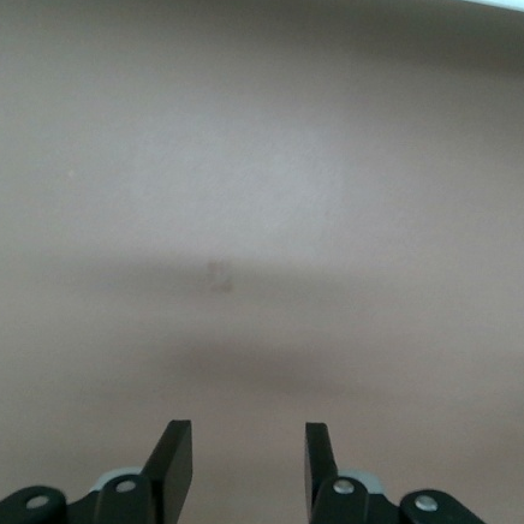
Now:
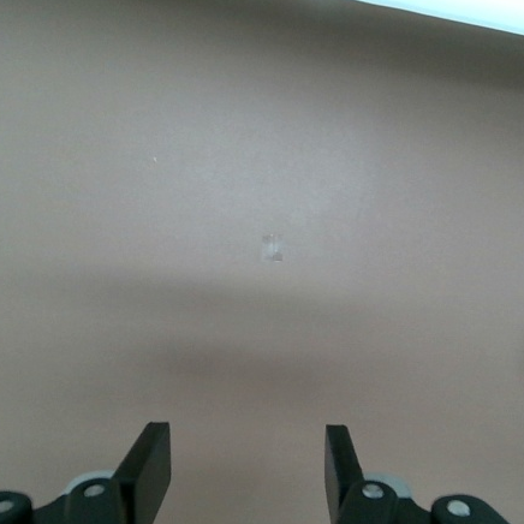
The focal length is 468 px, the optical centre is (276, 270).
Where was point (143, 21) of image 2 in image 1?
[47, 5]
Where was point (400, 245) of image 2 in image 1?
[375, 268]
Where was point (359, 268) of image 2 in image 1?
[327, 297]
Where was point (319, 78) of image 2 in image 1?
[268, 70]
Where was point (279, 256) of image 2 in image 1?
[229, 287]
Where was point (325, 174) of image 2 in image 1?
[280, 186]
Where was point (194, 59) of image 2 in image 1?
[113, 51]
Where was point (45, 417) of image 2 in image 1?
out of view
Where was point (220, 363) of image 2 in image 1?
[164, 418]
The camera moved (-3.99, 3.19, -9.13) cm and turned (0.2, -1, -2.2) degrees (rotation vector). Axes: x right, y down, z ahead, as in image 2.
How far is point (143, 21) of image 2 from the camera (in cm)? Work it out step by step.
Same point in image 1: (47, 5)
Lens distortion: small
Corrected for the turn = (47, 5) rotated by (-0.2, 1, 2.2) degrees = (68, 1)
Disparity in x = 68 - 143 = -75 px
Pixels from centre = 68 - 276 = -208 px
Depth = (focal length × move right - pixels from centre × move ahead) / disparity = (468 × (-3.99) - (-208) × (-9.13)) / (-75) = (-1867.32 - 1899.04) / (-75) = -3766.36 / (-75) = 50.2 cm
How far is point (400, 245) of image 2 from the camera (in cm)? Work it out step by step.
Same point in image 1: (375, 268)
Lens distortion: small
Corrected for the turn = (375, 268) rotated by (-0.2, 1, 2.2) degrees = (384, 274)
Disparity in y = 274 - 245 = 29 px
Pixels from centre = 274 - 270 = 4 px
Depth = (focal length × move down - pixels from centre × move ahead) / disparity = (468 × 3.19 - 4 × (-9.13)) / 29 = (1492.92 - (-36.52)) / 29 = 1529.44 / 29 = 52.7 cm
